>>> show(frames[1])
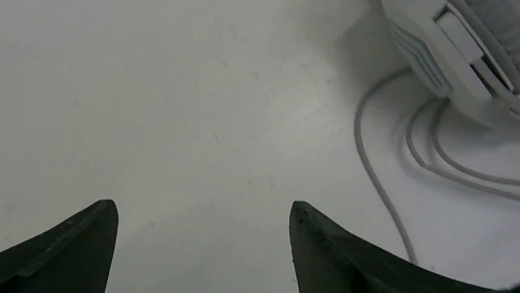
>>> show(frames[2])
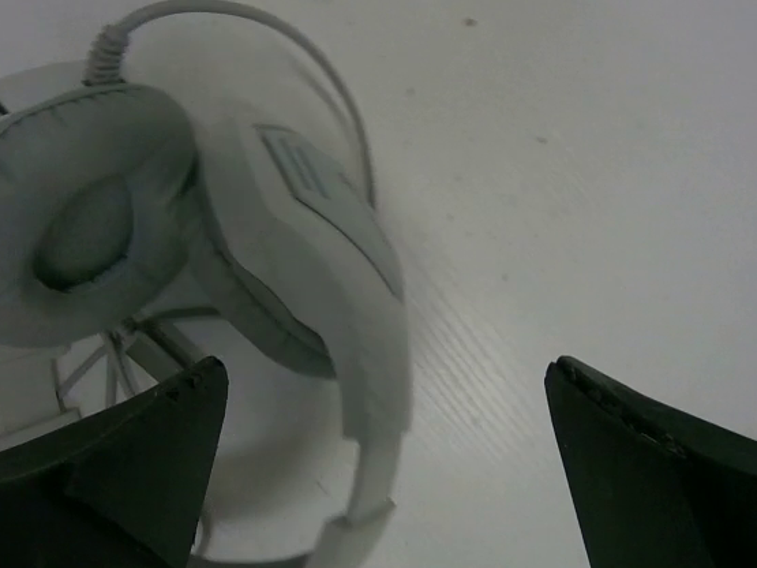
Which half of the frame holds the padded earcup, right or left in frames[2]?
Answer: left
